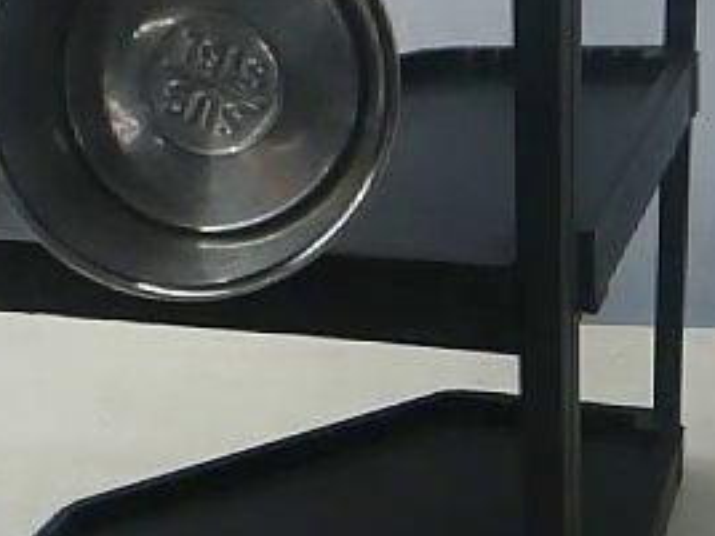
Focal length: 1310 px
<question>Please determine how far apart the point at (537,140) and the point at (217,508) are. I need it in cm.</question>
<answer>roughly 30.1 centimeters</answer>
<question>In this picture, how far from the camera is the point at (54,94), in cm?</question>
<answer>roughly 28.4 centimeters</answer>
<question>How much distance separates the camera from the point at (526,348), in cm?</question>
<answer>roughly 29.6 centimeters</answer>
